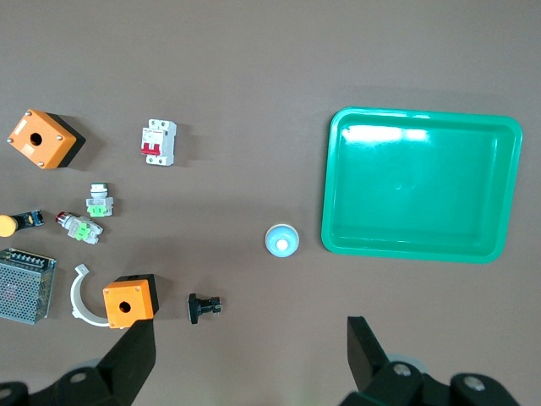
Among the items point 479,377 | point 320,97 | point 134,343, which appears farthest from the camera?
point 320,97

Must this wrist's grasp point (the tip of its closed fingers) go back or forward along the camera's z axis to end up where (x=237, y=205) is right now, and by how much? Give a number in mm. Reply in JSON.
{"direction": "forward", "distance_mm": 462}

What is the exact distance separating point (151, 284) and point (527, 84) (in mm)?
781

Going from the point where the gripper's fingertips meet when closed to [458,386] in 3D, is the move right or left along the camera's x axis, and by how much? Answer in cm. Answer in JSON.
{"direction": "right", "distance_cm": 6.5}

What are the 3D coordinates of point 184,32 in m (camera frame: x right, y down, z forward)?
(-0.157, -0.308, 0.582)

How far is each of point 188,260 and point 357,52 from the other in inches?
19.56

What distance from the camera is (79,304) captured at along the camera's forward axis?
0.65m

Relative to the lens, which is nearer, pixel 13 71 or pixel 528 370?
pixel 13 71

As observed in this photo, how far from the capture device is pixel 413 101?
1.919 feet

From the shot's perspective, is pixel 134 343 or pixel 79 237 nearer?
pixel 134 343

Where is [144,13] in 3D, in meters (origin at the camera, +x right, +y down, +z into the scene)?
(-0.230, -0.342, 0.580)

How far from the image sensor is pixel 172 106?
1.977 feet

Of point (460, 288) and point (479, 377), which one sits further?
point (460, 288)

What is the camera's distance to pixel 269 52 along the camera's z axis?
58.3 centimetres

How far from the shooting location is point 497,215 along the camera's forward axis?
0.59 meters

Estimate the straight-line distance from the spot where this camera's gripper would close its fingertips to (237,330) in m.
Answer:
0.54

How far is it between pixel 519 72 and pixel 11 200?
3.210ft

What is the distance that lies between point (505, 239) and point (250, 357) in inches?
21.57

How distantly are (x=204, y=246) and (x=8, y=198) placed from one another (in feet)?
1.31

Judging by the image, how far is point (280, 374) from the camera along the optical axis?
0.68 meters

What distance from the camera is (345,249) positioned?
60.2cm

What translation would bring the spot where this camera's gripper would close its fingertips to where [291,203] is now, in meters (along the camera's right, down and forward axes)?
(0.046, -0.061, 0.457)

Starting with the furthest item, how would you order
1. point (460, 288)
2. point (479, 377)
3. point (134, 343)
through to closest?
point (460, 288)
point (134, 343)
point (479, 377)

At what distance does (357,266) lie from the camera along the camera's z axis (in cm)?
63.3

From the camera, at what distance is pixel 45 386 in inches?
27.48

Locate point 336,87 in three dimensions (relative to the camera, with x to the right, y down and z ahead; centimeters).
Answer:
(11.6, -21.0, 58.7)

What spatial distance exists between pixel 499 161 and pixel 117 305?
2.429ft
